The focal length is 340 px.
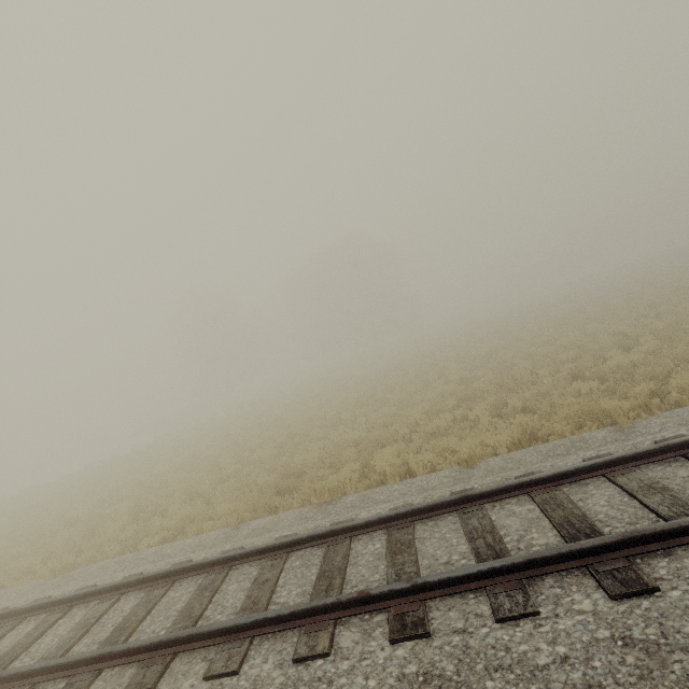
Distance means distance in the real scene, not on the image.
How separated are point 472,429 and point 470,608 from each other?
23.4 feet

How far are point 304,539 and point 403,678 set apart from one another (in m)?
2.79

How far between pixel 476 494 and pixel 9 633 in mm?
8578

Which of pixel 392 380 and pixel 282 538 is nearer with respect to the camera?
pixel 282 538

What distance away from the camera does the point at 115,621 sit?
546cm

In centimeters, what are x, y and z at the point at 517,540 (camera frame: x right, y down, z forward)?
(218, 248, 435)

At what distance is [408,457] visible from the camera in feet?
26.7

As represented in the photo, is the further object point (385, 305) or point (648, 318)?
point (385, 305)

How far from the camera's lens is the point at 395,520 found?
5480 mm

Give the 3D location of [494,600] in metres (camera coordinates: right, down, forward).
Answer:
(1.55, 2.65, 3.57)

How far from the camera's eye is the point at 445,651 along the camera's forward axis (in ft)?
10.7

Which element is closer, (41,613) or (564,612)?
(564,612)

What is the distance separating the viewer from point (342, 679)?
334 cm

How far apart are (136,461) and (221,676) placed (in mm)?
21504

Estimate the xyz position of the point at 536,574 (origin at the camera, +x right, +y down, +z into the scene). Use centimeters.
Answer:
(205, 246, 368)

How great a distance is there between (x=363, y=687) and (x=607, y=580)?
257cm

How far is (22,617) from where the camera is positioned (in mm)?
6438

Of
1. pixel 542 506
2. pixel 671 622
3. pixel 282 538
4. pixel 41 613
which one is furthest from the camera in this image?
pixel 41 613

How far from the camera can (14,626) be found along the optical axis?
6293 mm

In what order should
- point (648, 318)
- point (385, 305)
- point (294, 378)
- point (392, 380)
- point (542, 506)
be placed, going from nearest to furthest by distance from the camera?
1. point (542, 506)
2. point (648, 318)
3. point (392, 380)
4. point (294, 378)
5. point (385, 305)
